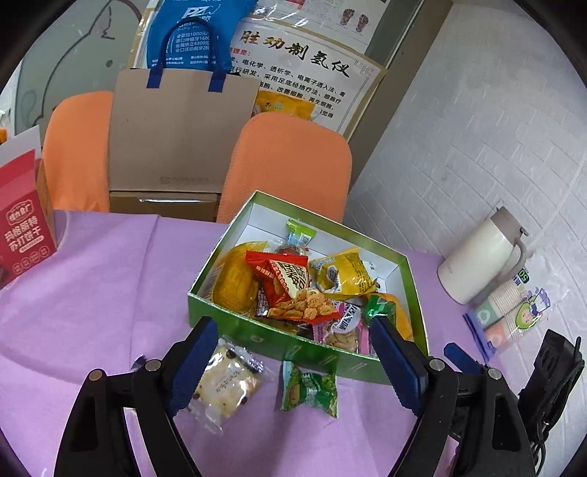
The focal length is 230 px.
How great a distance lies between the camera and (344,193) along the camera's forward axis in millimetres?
656

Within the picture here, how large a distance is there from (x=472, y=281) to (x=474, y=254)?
0.066 metres

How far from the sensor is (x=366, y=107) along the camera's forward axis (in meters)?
0.758

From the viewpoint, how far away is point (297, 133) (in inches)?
20.88

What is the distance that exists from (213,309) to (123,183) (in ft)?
2.048

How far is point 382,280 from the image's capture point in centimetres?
39.7

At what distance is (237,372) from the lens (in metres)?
0.195

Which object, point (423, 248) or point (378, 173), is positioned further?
point (378, 173)

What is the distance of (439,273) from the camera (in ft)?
1.626

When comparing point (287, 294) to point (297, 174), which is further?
point (297, 174)

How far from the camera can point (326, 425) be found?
195mm

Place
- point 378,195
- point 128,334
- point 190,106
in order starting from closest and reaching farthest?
1. point 128,334
2. point 190,106
3. point 378,195

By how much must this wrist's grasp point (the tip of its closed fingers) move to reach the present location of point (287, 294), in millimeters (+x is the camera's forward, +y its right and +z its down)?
(86, -6, 0)

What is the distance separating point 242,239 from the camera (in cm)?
34.5

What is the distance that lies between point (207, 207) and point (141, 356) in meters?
0.549

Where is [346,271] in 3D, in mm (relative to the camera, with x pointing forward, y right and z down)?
(274, 65, 18)

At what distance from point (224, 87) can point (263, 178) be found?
28.8cm

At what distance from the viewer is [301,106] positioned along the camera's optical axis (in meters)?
0.719

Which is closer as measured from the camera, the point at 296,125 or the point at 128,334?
the point at 128,334

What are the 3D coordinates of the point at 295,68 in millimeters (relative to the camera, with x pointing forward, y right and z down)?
(605, 4, -683)

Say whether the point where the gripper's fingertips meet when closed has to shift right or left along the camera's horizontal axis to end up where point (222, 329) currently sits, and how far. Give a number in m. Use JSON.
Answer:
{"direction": "left", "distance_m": 0.070}

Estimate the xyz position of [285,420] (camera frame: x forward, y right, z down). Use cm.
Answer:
(18.8, -0.9, 16.7)

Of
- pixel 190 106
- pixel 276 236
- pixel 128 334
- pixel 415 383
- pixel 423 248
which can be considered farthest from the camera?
pixel 423 248

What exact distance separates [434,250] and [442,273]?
17.6 cm

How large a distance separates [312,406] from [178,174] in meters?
0.660

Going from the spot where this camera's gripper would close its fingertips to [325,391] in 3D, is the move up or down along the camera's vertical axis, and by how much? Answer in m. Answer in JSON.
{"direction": "down", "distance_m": 0.097}

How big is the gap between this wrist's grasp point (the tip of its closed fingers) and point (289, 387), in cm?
11.1
